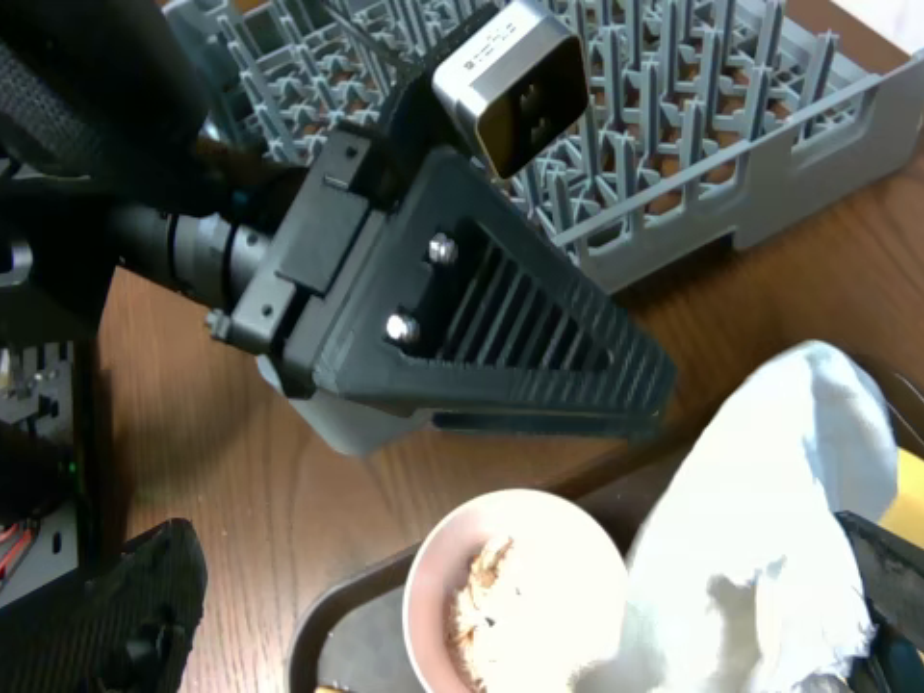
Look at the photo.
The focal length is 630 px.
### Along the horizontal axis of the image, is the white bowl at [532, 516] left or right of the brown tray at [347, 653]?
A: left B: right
B: right

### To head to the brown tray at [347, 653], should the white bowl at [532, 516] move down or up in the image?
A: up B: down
B: down

